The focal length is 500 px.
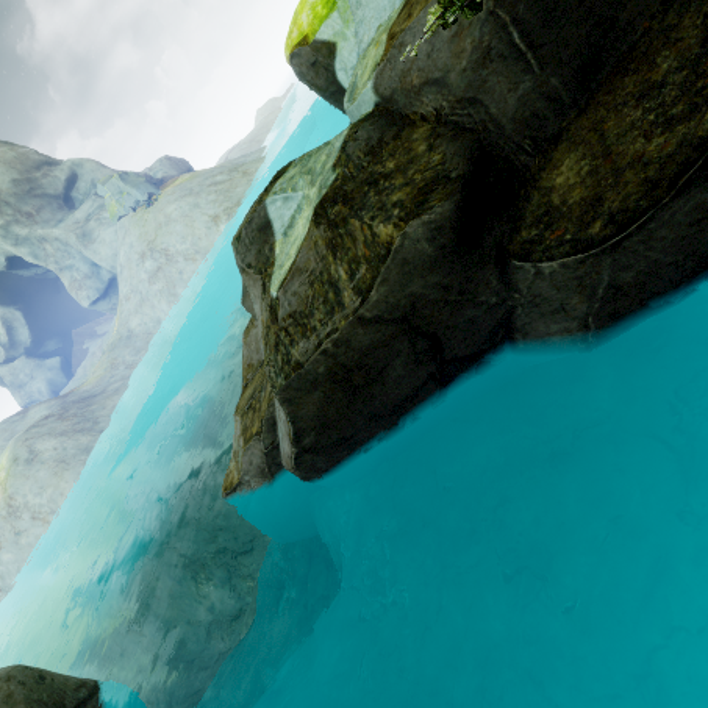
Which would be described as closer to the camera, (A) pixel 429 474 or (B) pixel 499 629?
(B) pixel 499 629

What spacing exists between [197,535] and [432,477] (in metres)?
23.6

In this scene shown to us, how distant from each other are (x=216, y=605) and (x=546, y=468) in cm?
2411

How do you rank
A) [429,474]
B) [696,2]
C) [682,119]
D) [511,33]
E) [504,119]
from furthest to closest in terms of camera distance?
[429,474]
[504,119]
[511,33]
[696,2]
[682,119]

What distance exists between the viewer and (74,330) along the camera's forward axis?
237 ft

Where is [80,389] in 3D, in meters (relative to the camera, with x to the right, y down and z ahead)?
(-24.01, 3.37, 44.60)

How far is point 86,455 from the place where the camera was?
3366 cm

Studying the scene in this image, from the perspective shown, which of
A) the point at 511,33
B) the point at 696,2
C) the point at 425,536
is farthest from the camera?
the point at 425,536

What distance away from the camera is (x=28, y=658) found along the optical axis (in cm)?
2837

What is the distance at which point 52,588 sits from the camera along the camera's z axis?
29.4 metres

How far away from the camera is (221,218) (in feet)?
150

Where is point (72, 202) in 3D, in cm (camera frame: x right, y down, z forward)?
(-3196, -1693, 5985)

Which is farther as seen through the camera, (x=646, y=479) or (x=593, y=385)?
(x=593, y=385)

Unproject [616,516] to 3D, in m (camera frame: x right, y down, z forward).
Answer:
(1.72, 1.07, 3.14)

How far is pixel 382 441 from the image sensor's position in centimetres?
520

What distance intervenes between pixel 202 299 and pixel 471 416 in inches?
1681

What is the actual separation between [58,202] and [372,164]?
214 ft

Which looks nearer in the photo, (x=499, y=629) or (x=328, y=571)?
(x=499, y=629)

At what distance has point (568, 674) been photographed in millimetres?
2810

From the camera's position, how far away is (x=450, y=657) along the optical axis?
350cm

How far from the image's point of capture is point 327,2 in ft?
24.2

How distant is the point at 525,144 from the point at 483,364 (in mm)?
1785

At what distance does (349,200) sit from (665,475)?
3320 millimetres
